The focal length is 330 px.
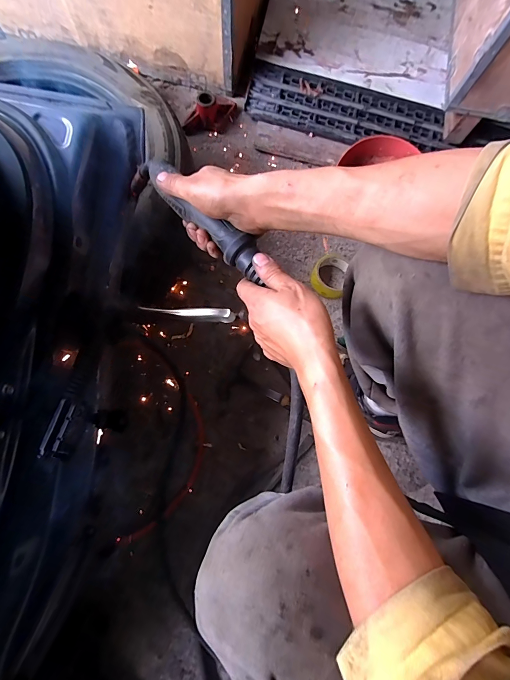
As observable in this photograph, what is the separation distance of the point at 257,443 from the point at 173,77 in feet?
3.263

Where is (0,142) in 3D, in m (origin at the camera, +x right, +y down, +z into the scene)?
(-0.298, -0.231, 0.386)

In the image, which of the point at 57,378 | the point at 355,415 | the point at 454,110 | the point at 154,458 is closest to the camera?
the point at 355,415

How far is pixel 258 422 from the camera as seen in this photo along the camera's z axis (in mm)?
703

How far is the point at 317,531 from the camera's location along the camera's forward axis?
0.256 meters

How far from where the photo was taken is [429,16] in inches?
38.25

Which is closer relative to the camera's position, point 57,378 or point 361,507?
point 361,507

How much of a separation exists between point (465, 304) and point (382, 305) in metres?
0.069

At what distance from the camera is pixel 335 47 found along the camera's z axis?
93.1cm

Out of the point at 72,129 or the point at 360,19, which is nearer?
the point at 72,129

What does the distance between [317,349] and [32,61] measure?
0.821 meters

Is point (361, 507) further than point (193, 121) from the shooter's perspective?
No

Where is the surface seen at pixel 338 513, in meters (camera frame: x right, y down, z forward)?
(0.059, 0.123, 0.231)

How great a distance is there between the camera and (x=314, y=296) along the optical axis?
299 millimetres

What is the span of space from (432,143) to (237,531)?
3.379 ft

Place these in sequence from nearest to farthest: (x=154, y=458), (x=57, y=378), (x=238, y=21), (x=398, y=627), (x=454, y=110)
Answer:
(x=398, y=627), (x=57, y=378), (x=154, y=458), (x=454, y=110), (x=238, y=21)

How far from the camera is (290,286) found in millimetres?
303

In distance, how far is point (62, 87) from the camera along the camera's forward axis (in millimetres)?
650

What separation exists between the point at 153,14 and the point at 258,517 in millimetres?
1071

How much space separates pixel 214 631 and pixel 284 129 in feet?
3.341

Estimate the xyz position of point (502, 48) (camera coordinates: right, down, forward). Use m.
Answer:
(0.479, -0.563, 0.644)

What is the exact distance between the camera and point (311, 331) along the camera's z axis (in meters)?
0.276

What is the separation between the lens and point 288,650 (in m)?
0.209
